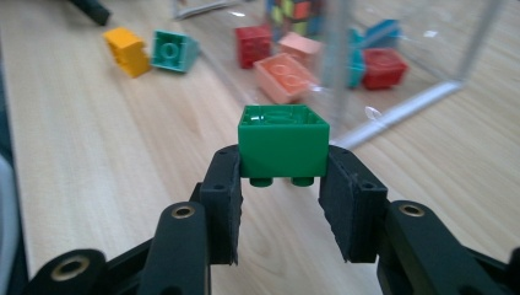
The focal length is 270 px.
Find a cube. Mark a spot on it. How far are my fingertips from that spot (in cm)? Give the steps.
Where the fingertips would meet: pixel (280, 163), depth ≈ 11.2 cm
Cube: pixel (386, 66), depth ≈ 22.8 cm
Forward = object depth - fingertip depth = 22.8 - 11.2 = 11.6 cm
Right of the fingertips ≈ 10.1 cm
Down from the fingertips ≈ -7.6 cm
Distance = sqrt(forward^2 + right^2 + down^2) = sqrt(11.6^2 + 10.1^2 + (-7.6)^2) = 17.2 cm
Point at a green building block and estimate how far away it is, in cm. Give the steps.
Position in the image: (282, 130)
Edge pixels: (239, 146), (328, 144)
Size in pixels = sqrt((328 - 239)^2 + (146 - 144)^2) = 89 px
Real size ≈ 3.1 cm
Distance = focal length * real size / size in pixels = 270 * 3.1 / 89 = 9.4 cm
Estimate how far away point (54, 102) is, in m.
0.23
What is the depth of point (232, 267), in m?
0.15
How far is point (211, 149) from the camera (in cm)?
20.2
